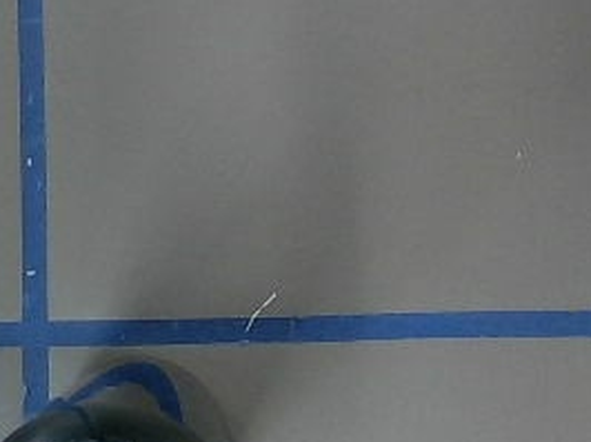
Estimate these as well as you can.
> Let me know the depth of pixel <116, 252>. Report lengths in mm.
392
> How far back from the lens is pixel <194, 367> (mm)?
393
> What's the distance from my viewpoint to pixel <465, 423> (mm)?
402
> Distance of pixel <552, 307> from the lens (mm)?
406
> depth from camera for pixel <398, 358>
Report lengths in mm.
400
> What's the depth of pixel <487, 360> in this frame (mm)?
403
